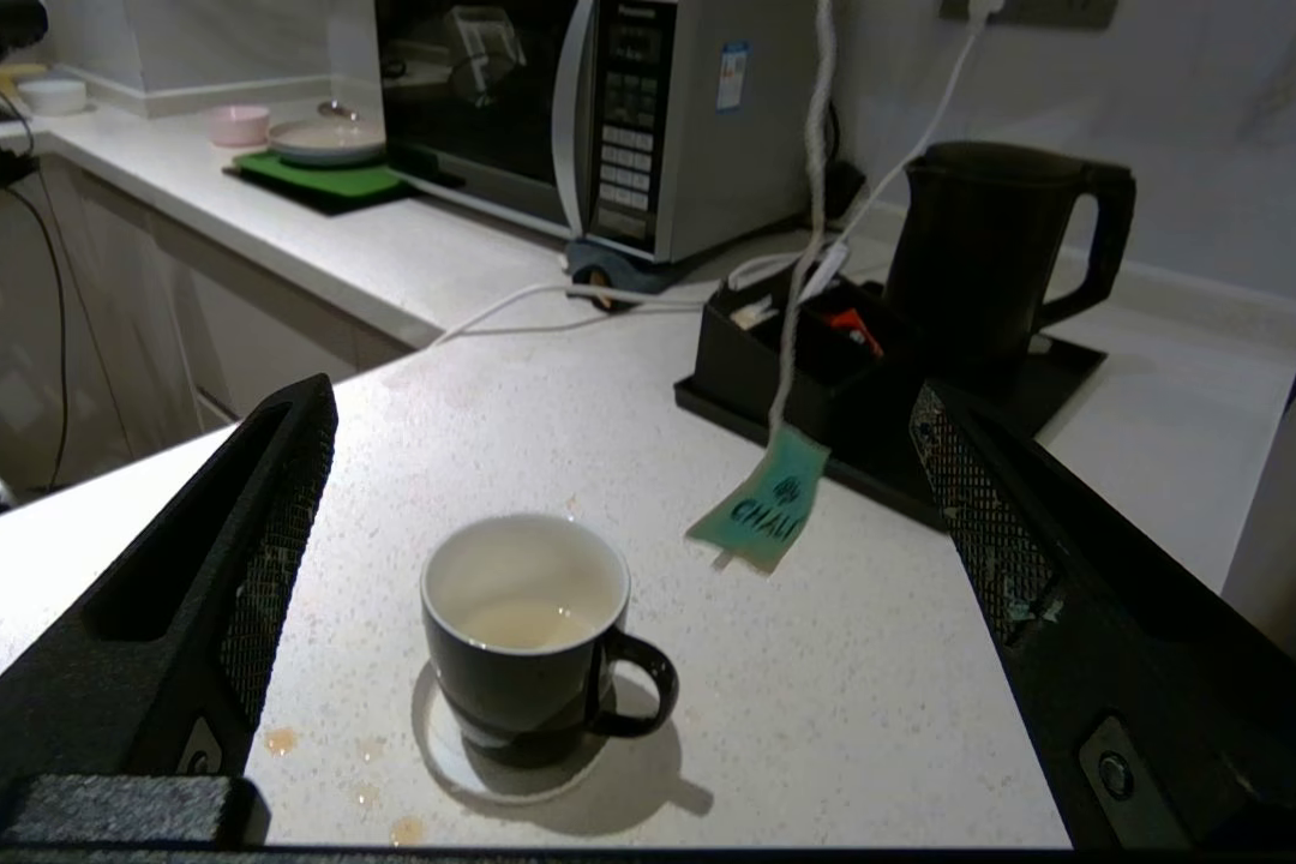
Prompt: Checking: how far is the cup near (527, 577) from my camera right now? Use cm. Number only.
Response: 37.9

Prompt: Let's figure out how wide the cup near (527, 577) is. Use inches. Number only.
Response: 3.4

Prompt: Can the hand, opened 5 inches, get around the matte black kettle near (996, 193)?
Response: No

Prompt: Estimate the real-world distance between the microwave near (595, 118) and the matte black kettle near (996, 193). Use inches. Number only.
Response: 14.5

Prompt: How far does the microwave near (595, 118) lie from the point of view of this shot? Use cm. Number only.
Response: 75.7

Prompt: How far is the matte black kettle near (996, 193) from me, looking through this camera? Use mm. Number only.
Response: 566

